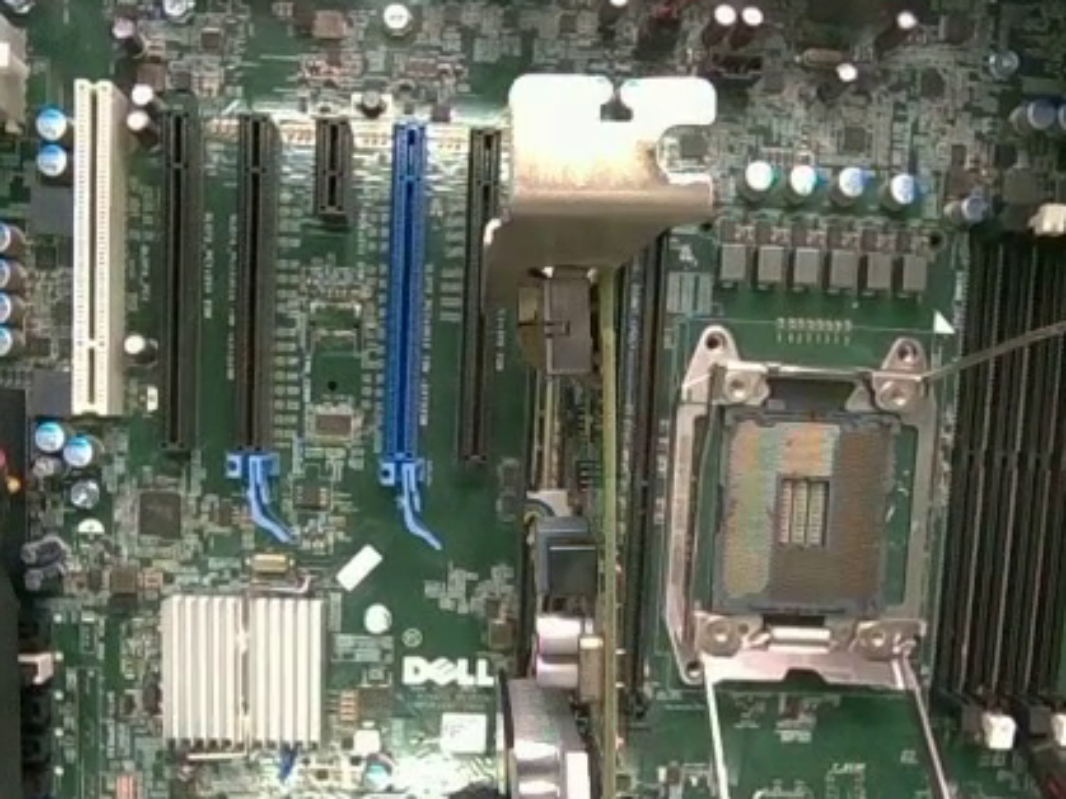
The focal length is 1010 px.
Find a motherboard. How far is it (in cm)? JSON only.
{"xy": [347, 487], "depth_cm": 28.3}
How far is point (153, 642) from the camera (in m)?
0.28
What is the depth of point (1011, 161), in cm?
28.5
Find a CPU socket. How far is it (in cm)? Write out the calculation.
Location: (800, 510)
Edge pixels: (791, 670), (808, 368)
Size in the image = √((808 - 791)² + (670 - 368)²) = 302 px
True size ≈ 8.6 cm
Depth = focal length · true size / size in the image = 1010 · 8.6 / 302 = 28.8 cm
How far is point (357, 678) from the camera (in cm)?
28.9
